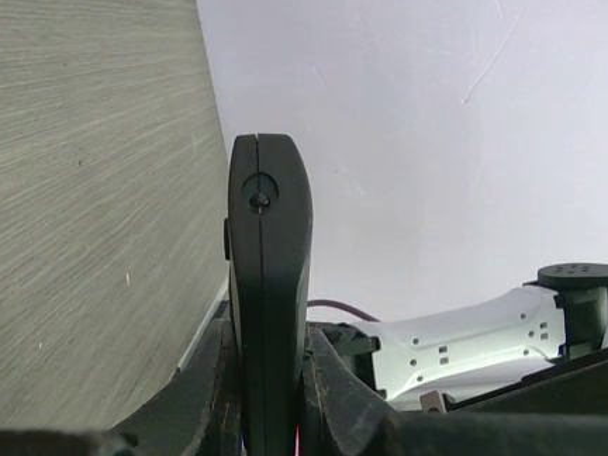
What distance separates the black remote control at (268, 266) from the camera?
Approximately 0.085 m.
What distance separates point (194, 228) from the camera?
Approximately 0.542 m.
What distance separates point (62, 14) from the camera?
Approximately 0.338 m.
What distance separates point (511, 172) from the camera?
Approximately 0.750 m.
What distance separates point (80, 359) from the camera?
Approximately 0.302 m.
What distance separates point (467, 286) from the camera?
Approximately 0.803 m.
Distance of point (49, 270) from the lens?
Approximately 0.285 m.
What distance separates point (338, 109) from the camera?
Approximately 0.727 m.
